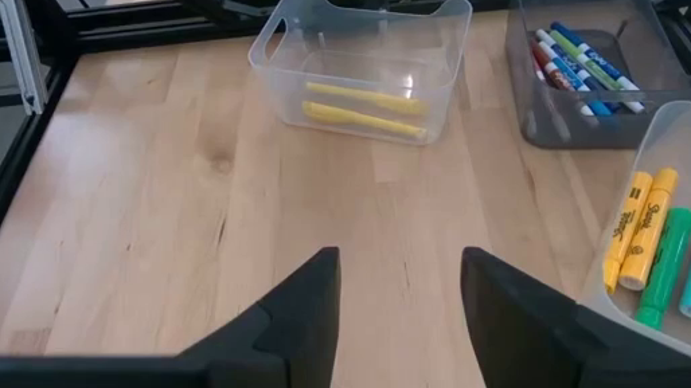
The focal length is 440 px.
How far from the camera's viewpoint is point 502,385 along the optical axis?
82mm

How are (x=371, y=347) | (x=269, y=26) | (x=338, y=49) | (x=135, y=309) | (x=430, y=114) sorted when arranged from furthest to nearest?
(x=338, y=49), (x=269, y=26), (x=430, y=114), (x=135, y=309), (x=371, y=347)

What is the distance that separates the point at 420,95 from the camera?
39.9cm

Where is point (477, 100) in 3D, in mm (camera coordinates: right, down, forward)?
(141, -100, 464)

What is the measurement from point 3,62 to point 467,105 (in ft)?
1.95

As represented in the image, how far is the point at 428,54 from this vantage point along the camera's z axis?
0.51 metres

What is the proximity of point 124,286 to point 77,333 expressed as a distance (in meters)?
0.05

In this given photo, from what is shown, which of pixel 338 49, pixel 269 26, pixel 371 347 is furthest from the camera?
pixel 338 49

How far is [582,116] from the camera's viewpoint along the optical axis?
0.39 m

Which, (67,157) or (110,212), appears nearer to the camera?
(110,212)

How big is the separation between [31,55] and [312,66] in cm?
32.6

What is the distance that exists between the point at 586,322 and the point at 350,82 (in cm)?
35.5

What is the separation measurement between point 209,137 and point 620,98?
392 millimetres

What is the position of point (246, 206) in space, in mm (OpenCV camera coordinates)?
(-93, 12, 418)

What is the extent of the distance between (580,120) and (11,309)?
20.80 inches

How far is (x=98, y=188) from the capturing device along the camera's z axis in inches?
17.68

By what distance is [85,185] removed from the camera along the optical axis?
453mm

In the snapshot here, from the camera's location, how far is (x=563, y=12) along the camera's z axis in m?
0.50

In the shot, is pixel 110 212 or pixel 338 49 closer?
pixel 110 212

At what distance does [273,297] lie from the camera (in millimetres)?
77

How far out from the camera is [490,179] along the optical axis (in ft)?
1.33

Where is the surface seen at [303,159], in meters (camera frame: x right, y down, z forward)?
(-0.042, -0.035, 0.443)

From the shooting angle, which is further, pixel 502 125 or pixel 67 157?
pixel 67 157
